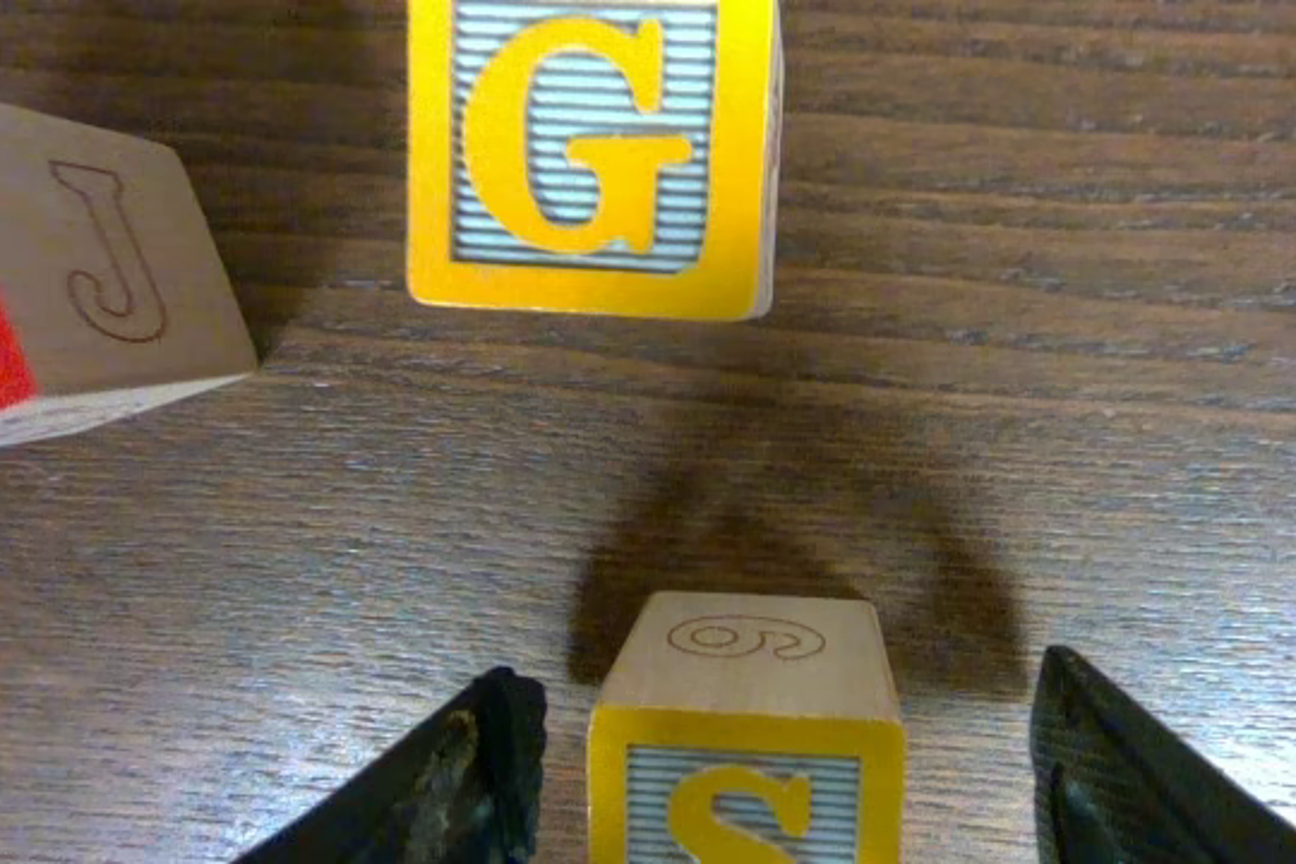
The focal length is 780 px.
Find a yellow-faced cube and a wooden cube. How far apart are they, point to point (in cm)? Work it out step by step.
Yellow-faced cube: pixel (596, 171), depth: about 7.0 cm
Wooden cube: pixel (745, 735), depth: about 7.4 cm
Gap in the image plane: about 5.4 cm
Depth gap = 7.4 - 7.0 = 0.4 cm
Total distance = sqrt(gap in the image plane^2 + depth gap^2) = sqrt(5.4^2 + 0.4^2) = 5.4 cm
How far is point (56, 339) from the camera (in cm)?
7.8
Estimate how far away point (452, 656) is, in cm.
11.0
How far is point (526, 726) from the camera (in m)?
0.094
